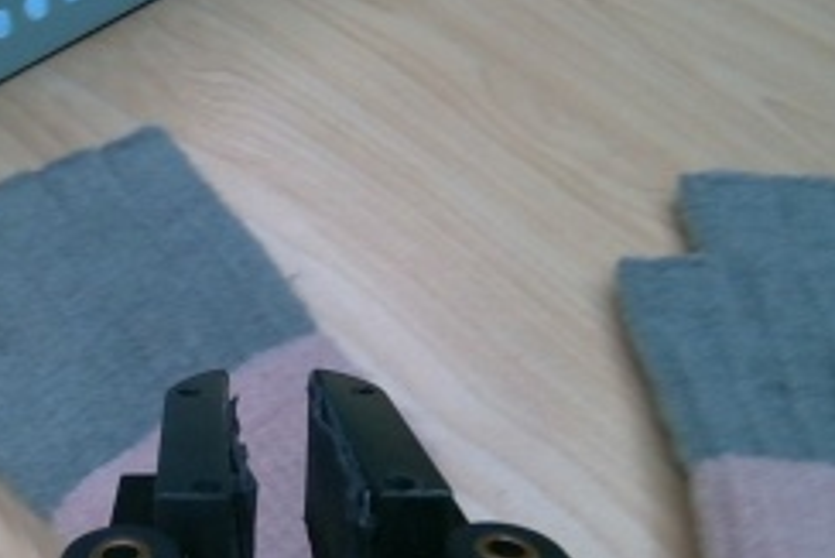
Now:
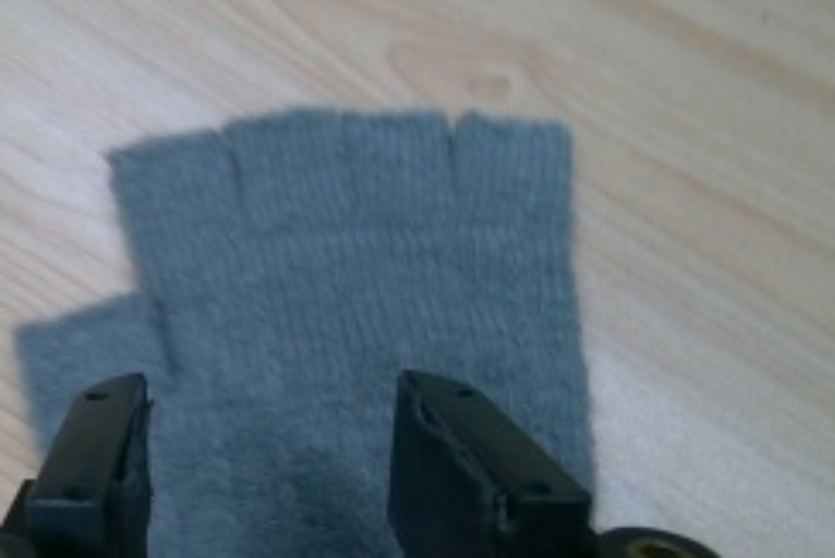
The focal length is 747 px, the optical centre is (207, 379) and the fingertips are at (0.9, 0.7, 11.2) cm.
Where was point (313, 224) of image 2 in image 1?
out of view
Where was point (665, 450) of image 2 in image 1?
out of view
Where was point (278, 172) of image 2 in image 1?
[813, 212]
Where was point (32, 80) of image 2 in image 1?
[598, 127]
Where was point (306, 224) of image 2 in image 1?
out of view
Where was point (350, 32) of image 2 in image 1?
out of view
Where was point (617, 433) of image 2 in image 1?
out of view
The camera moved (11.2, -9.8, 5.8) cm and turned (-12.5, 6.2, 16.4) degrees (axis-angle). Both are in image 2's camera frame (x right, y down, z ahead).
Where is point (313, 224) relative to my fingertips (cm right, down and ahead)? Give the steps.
In image 1: out of view, so can't triangulate
Estimated depth ≈ 16.3 cm
Right of the camera = (x − centre x) × depth ÷ focal length = (313 − 207) × 16.3 ÷ 747 = 2.3 cm
Down from the camera = (y − centre y) × depth ÷ focal length = (224 − 379) × 16.3 ÷ 747 = -3.4 cm
Offset = (right, down, depth) − fingertips = (2.3, -3.4, 16.3) − (0.9, 0.7, 11.2) = (1.4, -4.1, 5.1) cm
Would closing now pinch that exact spot? no
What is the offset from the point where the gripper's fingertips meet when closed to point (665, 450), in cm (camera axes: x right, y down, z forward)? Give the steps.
In image 1: out of view, so can't triangulate
Estimated depth ≈ 14.5 cm
Right of the camera = (x − centre x) × depth ÷ focal length = (665 − 207) × 14.5 ÷ 747 = 8.9 cm
Down from the camera = (y − centre y) × depth ÷ focal length = (450 − 379) × 14.5 ÷ 747 = 1.4 cm
Offset = (right, down, depth) − fingertips = (8.9, 1.4, 14.5) − (0.9, 0.7, 11.2) = (8.0, 0.7, 3.3) cm
Would closing now pinch that exact spot? no
